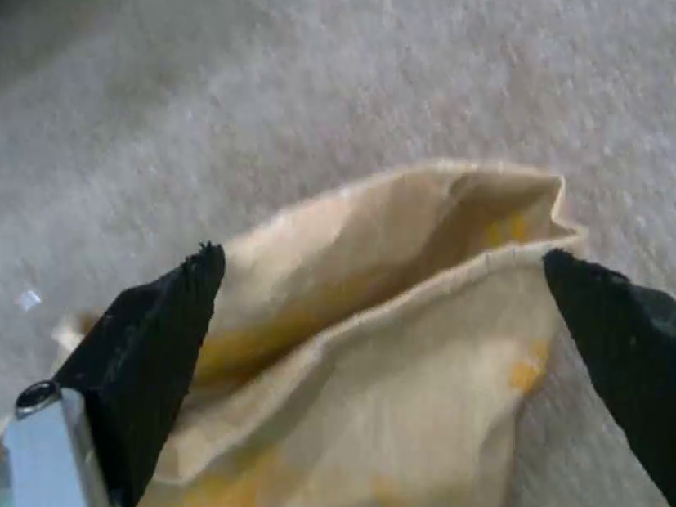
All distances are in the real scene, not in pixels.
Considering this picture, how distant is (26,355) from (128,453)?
0.544 feet

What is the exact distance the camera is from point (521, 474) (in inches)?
5.73

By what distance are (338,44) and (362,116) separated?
0.05 m

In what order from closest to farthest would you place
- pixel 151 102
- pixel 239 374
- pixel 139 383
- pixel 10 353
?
pixel 139 383 < pixel 239 374 < pixel 10 353 < pixel 151 102

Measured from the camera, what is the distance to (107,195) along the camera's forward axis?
0.784 ft

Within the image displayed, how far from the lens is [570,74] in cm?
22.1

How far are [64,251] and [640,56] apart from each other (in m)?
0.34

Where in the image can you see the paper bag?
[354, 391]

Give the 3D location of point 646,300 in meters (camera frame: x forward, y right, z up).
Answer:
(0.087, 0.070, -0.008)

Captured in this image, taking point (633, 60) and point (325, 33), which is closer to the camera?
point (633, 60)

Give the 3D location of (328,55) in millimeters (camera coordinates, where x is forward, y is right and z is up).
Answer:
(258, -6, 96)

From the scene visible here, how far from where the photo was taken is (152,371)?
8.8 centimetres

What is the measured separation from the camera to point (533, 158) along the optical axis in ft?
0.66

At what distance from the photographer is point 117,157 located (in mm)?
251

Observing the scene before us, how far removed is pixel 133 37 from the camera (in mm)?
300

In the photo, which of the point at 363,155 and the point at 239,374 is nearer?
the point at 239,374

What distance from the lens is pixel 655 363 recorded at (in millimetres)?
81

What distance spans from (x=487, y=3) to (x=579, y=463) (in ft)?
0.70
